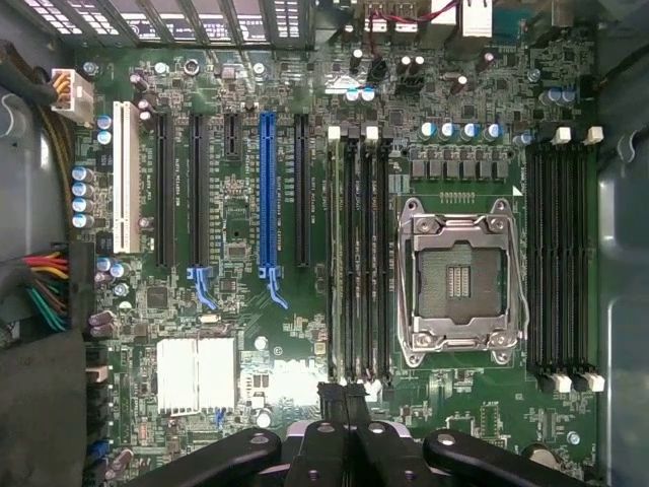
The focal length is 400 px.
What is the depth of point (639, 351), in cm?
22.6
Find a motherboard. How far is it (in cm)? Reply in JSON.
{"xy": [341, 213], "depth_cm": 24.4}
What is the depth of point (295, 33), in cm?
22.8
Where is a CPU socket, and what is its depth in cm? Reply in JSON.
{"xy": [460, 298], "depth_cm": 24.6}
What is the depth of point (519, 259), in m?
0.25
